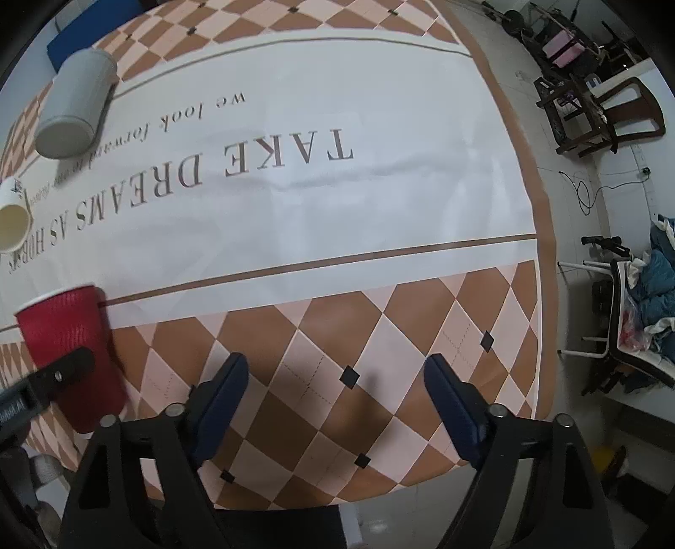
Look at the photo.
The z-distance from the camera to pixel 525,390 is 19 centimetres.
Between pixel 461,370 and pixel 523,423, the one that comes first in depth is pixel 523,423.
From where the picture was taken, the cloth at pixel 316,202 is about 17 centimetres away.
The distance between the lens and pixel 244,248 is 16 centimetres.
